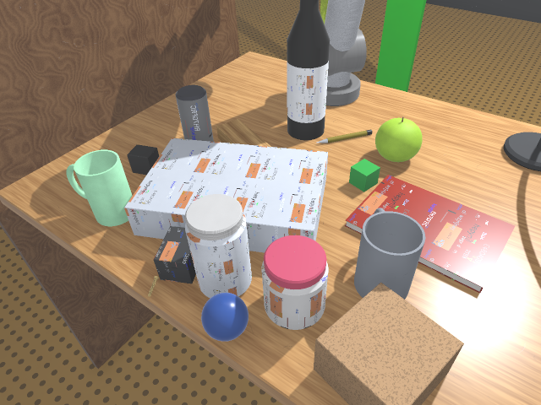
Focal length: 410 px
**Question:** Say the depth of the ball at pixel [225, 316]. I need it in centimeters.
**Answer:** 47.1 centimeters

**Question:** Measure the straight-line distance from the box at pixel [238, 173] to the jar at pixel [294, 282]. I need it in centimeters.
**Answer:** 25.7 centimeters

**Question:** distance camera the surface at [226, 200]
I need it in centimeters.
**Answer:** 49.9 centimeters

